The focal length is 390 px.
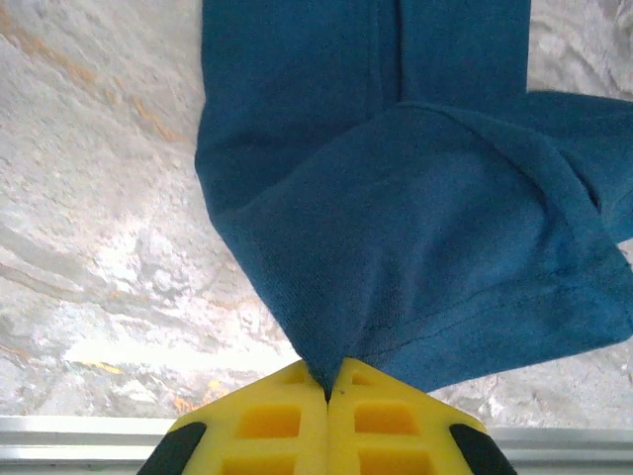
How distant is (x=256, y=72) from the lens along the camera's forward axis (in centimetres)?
22.0

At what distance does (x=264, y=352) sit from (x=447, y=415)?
0.191 metres

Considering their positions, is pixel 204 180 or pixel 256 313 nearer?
pixel 204 180

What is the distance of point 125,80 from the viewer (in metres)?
0.210

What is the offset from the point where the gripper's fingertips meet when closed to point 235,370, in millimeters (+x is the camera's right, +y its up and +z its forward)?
(-54, -47, 147)

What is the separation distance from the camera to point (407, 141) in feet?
0.746

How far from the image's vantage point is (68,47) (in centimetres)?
20.2

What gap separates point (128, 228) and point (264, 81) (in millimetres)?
113

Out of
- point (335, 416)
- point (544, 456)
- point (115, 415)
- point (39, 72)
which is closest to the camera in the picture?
point (335, 416)

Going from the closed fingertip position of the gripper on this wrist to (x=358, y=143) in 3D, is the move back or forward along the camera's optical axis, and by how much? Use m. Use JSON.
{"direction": "forward", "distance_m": 0.129}

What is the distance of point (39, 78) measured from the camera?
0.200 m

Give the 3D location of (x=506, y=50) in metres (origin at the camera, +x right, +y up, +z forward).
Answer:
(0.126, 0.127, 0.261)

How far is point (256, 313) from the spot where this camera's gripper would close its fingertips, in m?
0.153

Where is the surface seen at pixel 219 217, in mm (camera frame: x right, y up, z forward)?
(-56, 12, 214)

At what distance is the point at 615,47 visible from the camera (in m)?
0.292

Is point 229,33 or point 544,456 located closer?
point 229,33

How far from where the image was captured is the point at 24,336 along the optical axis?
0.683ft

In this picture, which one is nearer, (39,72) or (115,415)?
(39,72)

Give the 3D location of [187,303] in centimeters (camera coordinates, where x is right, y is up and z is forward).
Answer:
(-7.9, -3.8, 22.9)

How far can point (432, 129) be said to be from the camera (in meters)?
0.232

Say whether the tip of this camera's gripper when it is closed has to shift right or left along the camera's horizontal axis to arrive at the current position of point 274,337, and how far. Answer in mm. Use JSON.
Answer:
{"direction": "left", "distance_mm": 31}

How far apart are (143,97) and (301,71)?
9.0 cm

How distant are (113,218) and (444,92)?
215mm

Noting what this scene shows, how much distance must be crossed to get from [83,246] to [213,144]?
0.297ft

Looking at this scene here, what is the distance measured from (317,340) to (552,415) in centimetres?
31.3

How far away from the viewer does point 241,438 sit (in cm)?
6.1

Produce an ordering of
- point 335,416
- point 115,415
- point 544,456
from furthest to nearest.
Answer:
point 544,456, point 115,415, point 335,416
